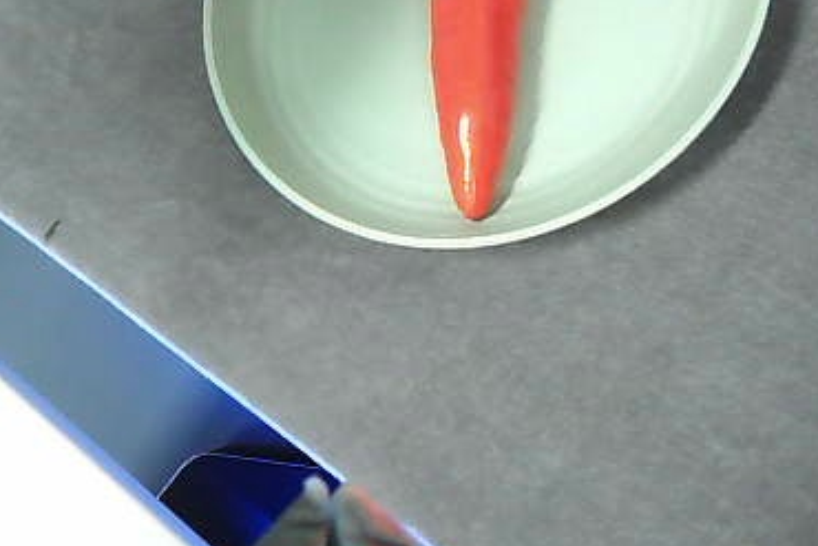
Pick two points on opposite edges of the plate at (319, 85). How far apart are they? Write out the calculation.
Real size ≈ 19.5 cm
Opposite edges: (204, 22), (763, 22)
Size in the image = 763 − 204 = 559 px
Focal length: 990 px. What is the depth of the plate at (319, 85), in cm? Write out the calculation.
Depth = focal length × real size ÷ size in the image = 990 × 19.5 ÷ 559 = 34.5 cm
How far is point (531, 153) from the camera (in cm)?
35.1
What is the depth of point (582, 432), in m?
0.328
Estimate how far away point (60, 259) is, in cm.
39.7
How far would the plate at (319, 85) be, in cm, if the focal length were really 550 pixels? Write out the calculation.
Depth = focal length × real size ÷ size in the image = 550 × 19.5 ÷ 559 = 19.2 cm
